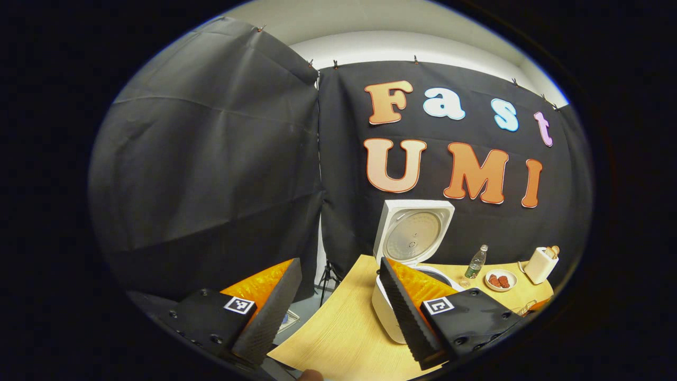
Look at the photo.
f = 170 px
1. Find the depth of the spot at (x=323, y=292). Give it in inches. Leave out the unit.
40.2
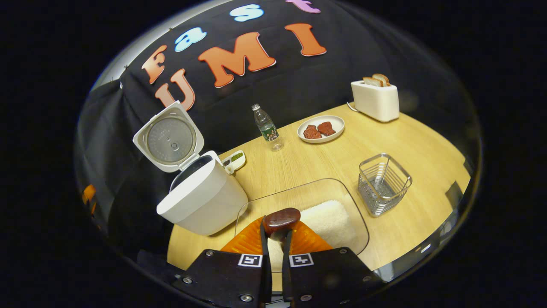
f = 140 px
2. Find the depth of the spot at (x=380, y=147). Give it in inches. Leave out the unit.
13.0
